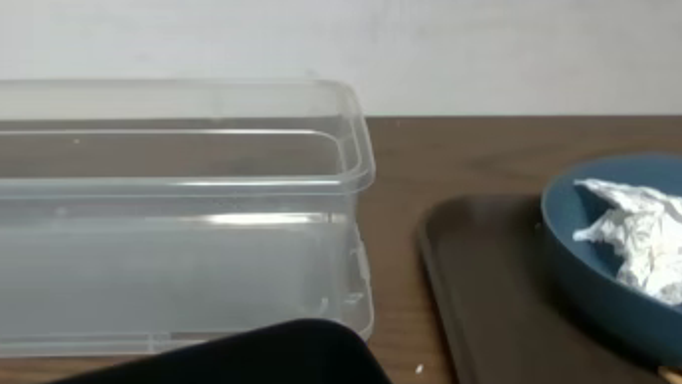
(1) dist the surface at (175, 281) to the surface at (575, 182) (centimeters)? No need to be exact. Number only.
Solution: 26
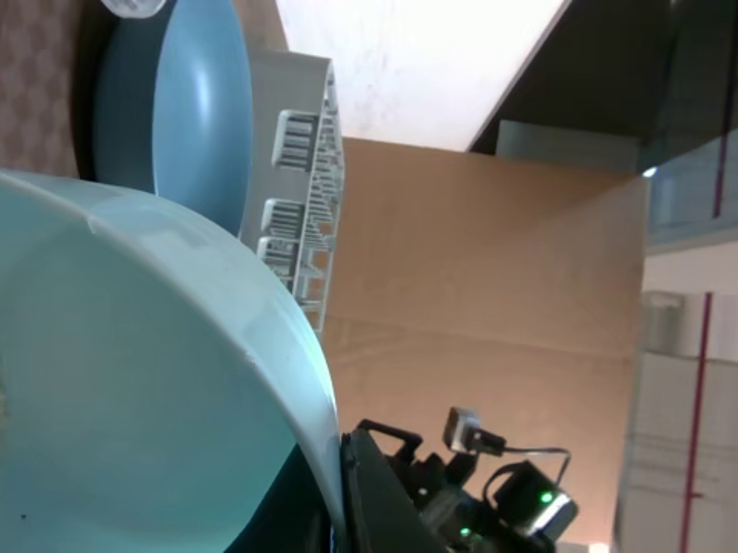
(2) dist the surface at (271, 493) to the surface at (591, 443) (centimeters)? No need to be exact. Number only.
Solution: 124
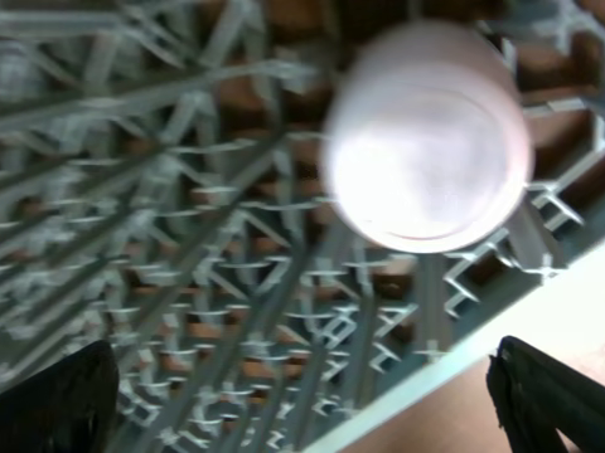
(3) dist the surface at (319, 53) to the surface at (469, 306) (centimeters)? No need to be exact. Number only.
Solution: 16
